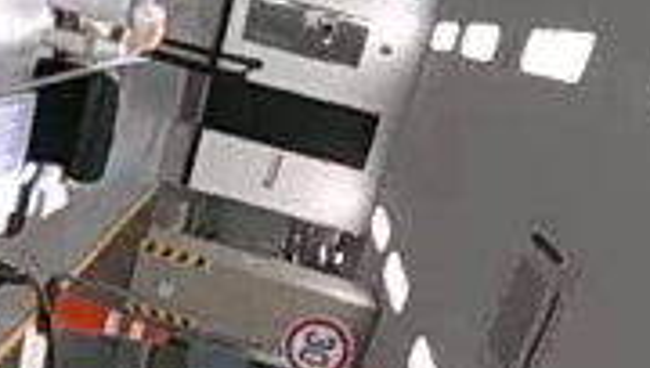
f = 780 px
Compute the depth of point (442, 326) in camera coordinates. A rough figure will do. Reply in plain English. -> About 5.8 m from the camera.
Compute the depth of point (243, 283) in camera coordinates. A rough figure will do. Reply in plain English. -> About 7.6 m from the camera.
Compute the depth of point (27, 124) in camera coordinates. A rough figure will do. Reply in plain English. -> About 1.4 m from the camera.
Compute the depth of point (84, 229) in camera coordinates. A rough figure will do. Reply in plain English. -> About 5.6 m from the camera.
